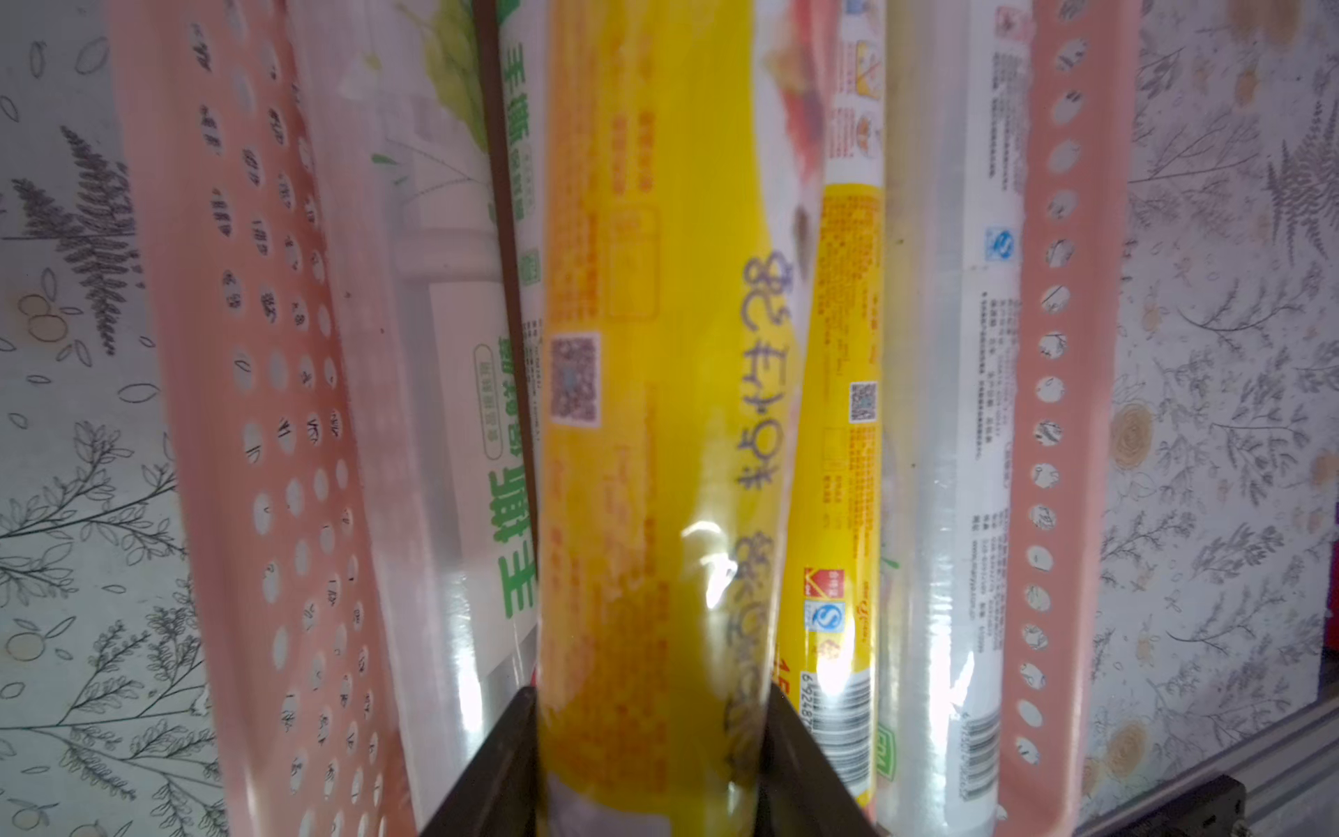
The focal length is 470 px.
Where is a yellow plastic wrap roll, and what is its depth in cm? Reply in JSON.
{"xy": [685, 85], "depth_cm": 5.5}
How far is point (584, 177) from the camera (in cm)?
5.8
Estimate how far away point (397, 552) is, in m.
0.137
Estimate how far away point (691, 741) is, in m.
0.066
